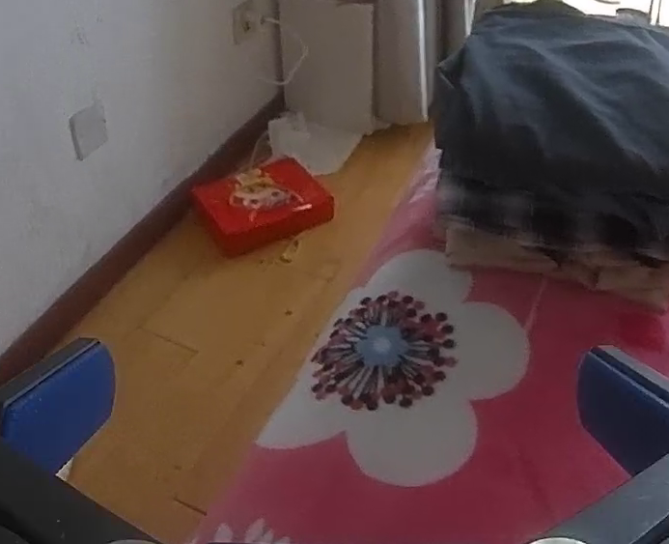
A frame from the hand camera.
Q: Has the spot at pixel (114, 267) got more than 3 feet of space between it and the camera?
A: Yes.
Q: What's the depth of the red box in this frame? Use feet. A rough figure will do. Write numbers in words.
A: Five feet.
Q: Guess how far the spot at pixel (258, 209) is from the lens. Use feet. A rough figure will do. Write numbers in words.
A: Five feet.
